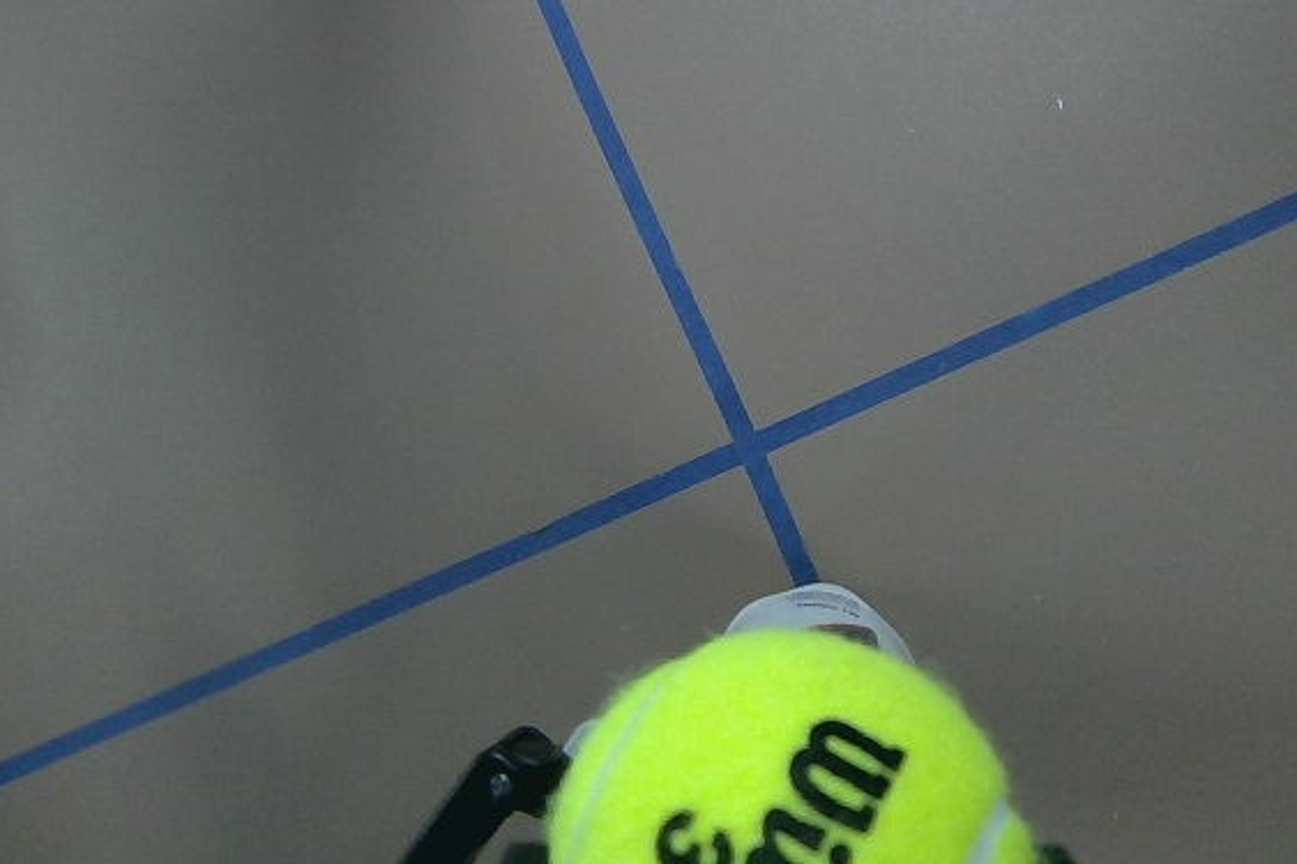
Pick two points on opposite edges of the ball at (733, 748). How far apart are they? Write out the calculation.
Real size ~ 5.5 cm
Edges: (581, 748), (991, 748)
Size in the image = 991 - 581 = 410 px
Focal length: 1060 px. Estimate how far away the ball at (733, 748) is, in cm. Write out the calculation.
Distance = focal length * real size / size in the image = 1060 * 5.5 / 410 = 14.2 cm
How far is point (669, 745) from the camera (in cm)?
14.1
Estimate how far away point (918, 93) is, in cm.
44.4
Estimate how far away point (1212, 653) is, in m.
0.395
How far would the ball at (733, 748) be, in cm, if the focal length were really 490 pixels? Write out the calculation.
Distance = focal length * real size / size in the image = 490 * 5.5 / 410 = 6.6 cm
